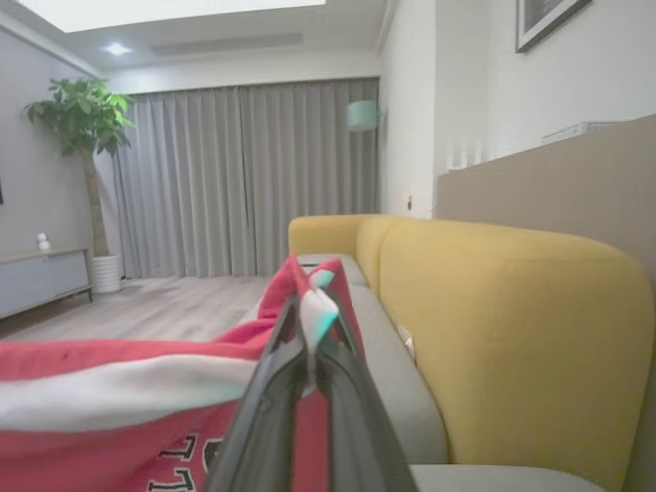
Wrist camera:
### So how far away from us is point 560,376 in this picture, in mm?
560 millimetres.

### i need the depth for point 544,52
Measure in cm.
136.8 centimetres.

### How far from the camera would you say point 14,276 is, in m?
2.033 metres.

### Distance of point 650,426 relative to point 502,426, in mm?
256 millimetres.

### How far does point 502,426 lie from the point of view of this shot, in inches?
22.8 inches.

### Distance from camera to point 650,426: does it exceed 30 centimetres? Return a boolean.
True

